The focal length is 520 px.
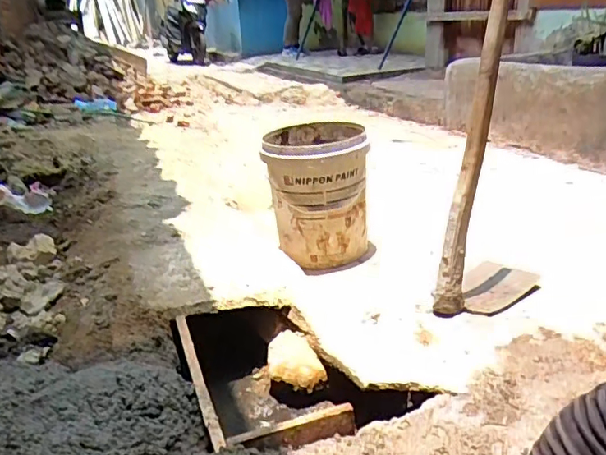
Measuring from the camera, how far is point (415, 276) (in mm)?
1517

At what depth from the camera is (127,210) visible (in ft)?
5.292

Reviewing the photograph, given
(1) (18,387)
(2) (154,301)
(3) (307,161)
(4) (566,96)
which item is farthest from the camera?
(4) (566,96)

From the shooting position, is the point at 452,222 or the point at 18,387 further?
the point at 452,222

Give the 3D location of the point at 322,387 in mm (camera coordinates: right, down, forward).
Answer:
(41, 342, 1106)

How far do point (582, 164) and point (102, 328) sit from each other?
7.028ft

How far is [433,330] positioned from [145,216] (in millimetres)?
936

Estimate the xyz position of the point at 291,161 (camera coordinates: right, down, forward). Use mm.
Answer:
(-32, -175, 1366)

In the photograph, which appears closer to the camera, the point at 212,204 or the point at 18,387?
the point at 18,387

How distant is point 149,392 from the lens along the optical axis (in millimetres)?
848

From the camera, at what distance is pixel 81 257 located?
1.386 m

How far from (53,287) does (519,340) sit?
3.523ft

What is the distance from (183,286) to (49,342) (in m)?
0.297

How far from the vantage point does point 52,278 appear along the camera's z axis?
4.357 feet

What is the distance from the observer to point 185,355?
979 mm

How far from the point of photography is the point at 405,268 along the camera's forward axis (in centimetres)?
152.8

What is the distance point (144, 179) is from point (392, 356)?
1.228 m

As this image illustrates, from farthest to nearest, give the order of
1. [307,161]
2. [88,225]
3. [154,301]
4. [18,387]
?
[88,225] > [307,161] > [154,301] > [18,387]

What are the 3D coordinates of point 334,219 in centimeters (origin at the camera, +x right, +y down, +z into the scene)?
(8.9, -2.2, 145.5)

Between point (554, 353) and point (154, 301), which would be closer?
point (554, 353)

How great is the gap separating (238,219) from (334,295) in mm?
413

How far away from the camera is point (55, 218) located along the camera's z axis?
1.691 m

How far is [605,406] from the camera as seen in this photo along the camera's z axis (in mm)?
360
